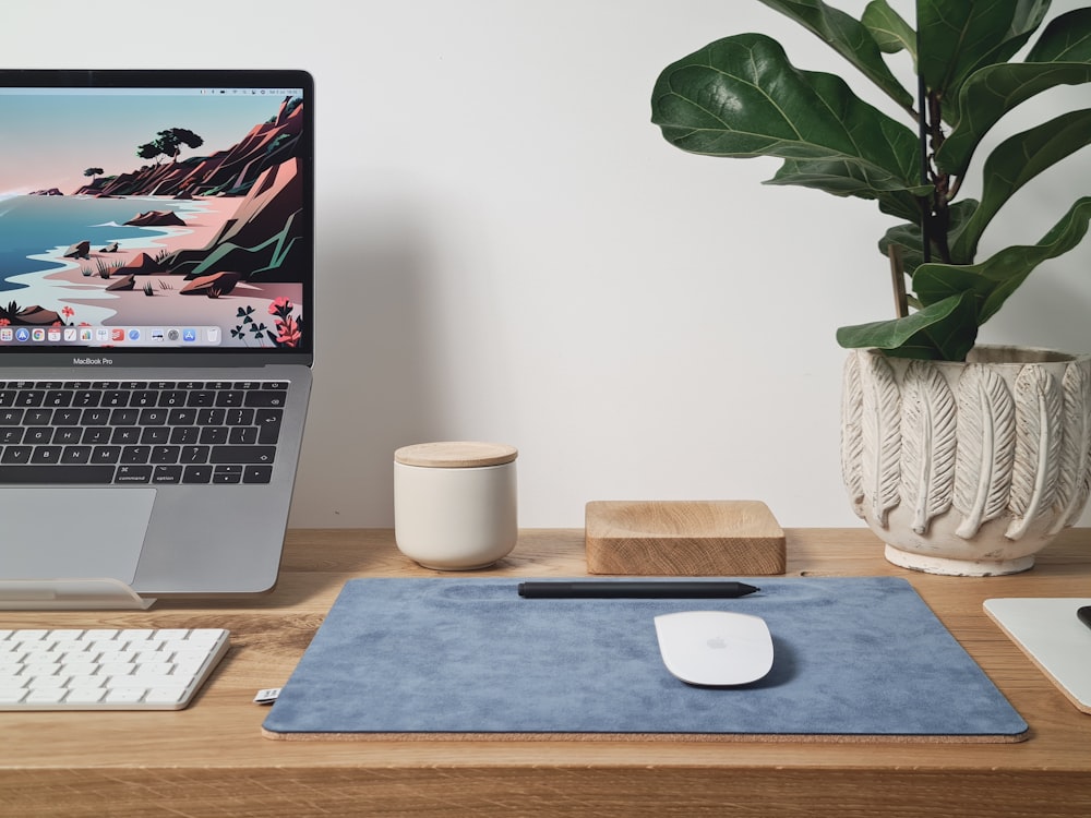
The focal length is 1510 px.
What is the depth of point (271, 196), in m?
0.978
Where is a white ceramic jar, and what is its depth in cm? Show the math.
Position in the image: (455, 503)
Endpoints: (453, 442), (457, 569)
Apparent span = √((457 - 453)² + (569 - 442)²) = 127 px
Physical span ≈ 7.9 cm
Distance = focal length × physical span / apparent span = 1510 × 7.9 / 127 = 93.9 cm
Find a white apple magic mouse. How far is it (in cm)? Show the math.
Position in the image: (715, 647)
Endpoints: (659, 639), (771, 654)
Apparent span = √((771 - 659)² + (654 - 639)²) = 113 px
Physical span ≈ 5.8 cm
Distance = focal length × physical span / apparent span = 1510 × 5.8 / 113 = 77.5 cm
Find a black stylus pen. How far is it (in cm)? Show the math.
Position in the image: (635, 588)
Endpoints: (519, 590), (757, 588)
Apparent span = √((757 - 519)² + (590 - 588)²) = 238 px
Physical span ≈ 13.9 cm
Distance = focal length × physical span / apparent span = 1510 × 13.9 / 238 = 88.2 cm
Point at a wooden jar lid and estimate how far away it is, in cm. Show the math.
Position in the image: (456, 455)
Endpoints: (394, 456), (518, 453)
Apparent span = √((518 - 394)² + (456 - 453)²) = 124 px
Physical span ≈ 7.8 cm
Distance = focal length × physical span / apparent span = 1510 × 7.8 / 124 = 95.0 cm
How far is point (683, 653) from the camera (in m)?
0.771
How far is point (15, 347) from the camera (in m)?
0.983
